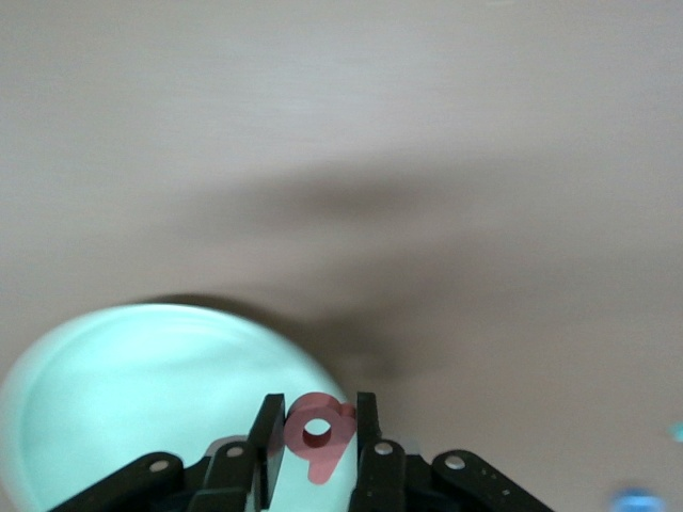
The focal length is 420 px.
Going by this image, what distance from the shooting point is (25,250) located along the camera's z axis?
0.756 feet

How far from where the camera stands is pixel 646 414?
0.874 feet

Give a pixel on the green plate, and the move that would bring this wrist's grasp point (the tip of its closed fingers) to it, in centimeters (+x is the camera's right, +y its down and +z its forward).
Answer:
[128,395], offset (-12.1, 1.9, 8.5)

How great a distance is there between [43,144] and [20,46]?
1.82 inches

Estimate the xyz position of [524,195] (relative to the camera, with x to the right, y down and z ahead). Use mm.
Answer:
(99, -36, 227)

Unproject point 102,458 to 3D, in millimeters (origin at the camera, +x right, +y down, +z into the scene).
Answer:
(-153, 125, 259)

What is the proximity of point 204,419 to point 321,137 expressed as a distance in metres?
0.184

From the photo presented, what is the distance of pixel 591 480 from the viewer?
280mm

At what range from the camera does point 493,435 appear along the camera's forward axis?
269 mm

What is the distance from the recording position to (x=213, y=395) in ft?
0.820

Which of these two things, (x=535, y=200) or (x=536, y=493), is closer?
(x=535, y=200)

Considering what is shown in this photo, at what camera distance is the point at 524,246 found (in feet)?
0.771

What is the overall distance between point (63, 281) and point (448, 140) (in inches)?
9.06

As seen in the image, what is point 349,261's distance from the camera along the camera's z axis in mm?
235

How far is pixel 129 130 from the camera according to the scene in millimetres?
214

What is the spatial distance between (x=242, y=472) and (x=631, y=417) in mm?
271

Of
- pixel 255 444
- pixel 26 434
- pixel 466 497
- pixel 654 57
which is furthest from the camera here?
pixel 26 434

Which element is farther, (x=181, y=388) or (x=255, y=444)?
(x=181, y=388)
